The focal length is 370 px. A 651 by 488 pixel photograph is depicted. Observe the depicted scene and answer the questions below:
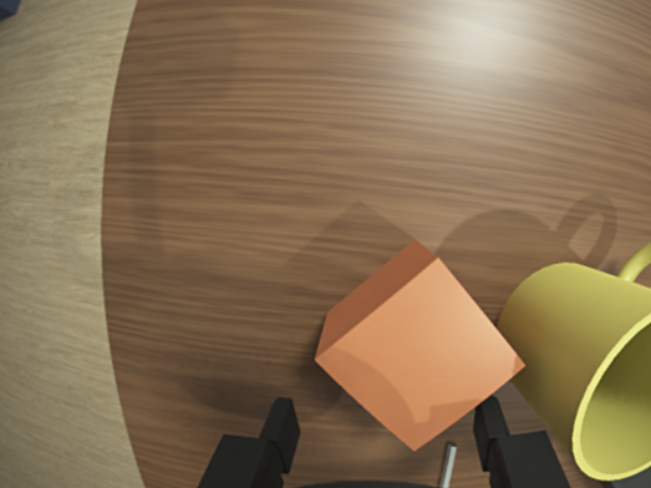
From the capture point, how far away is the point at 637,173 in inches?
6.02

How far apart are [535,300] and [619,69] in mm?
147

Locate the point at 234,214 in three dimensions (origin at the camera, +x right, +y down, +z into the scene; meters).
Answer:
(-0.045, -0.014, 0.179)

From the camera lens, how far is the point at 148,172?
18.1cm

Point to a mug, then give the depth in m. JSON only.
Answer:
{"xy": [642, 379], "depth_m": 0.126}

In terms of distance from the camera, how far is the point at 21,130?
46.70 inches

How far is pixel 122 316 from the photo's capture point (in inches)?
7.62

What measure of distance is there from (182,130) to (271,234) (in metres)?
0.07

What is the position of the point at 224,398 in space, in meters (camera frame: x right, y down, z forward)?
(-0.060, 0.086, 0.193)

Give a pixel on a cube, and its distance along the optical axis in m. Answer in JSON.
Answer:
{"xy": [415, 347], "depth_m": 0.121}

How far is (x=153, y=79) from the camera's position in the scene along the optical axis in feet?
0.57

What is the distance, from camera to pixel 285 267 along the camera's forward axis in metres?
0.18

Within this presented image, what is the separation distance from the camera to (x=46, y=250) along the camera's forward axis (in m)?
1.23

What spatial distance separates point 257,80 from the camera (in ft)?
0.56

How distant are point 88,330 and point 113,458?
63.7 cm

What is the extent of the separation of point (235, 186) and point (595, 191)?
0.19 meters
